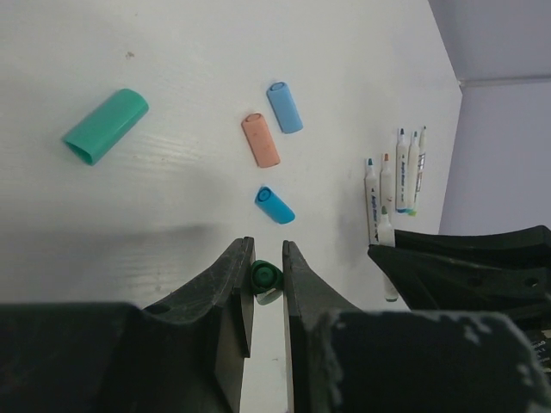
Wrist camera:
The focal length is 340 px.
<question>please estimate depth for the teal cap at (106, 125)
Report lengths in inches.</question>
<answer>Maybe 4.6 in.</answer>
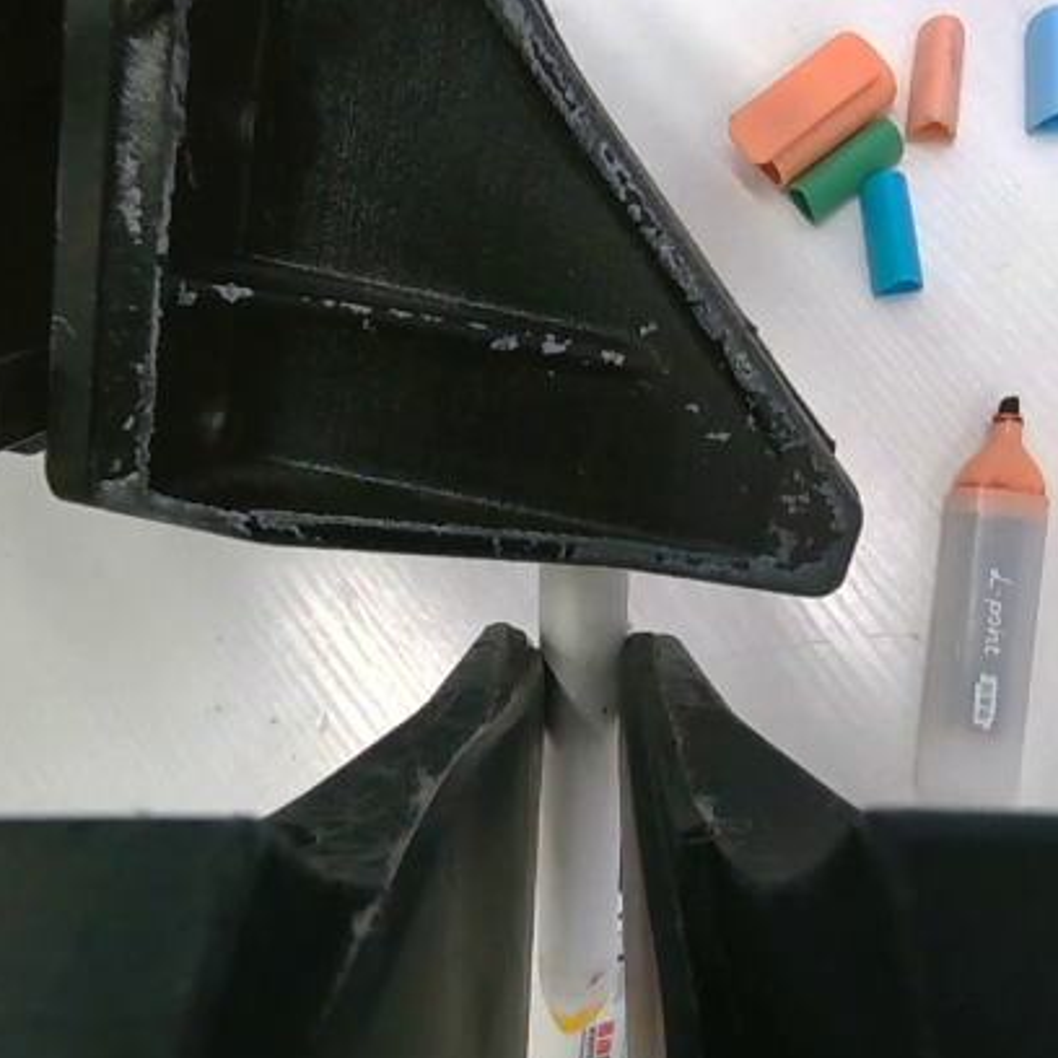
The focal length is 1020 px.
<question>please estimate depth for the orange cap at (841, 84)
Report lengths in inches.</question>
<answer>Maybe 10.1 in.</answer>
